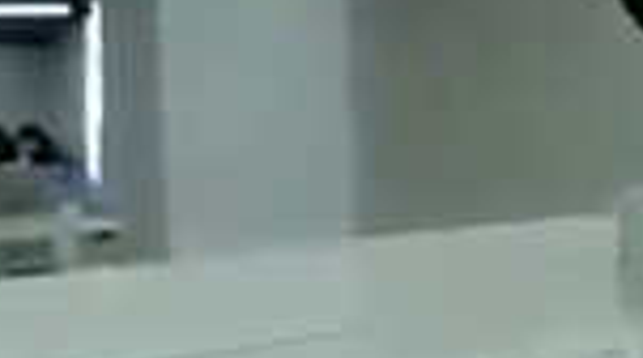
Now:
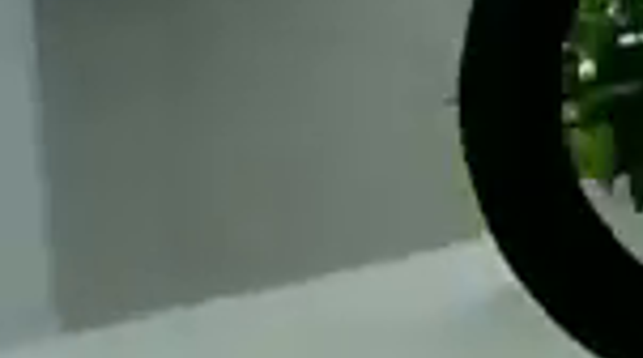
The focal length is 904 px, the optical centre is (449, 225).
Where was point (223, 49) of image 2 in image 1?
[528, 11]
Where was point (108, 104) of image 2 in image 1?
[419, 59]
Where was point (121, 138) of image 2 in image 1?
[430, 91]
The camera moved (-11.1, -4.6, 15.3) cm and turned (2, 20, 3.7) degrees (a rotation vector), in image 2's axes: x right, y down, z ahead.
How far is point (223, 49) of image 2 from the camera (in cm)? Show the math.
In image 1: (528, 11)
Lens distortion: too large to triangulate
Estimated depth ≈ 305.0 cm
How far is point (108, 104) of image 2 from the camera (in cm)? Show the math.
In image 1: (419, 59)
Lens distortion: too large to triangulate
Estimated depth ≈ 337.8 cm
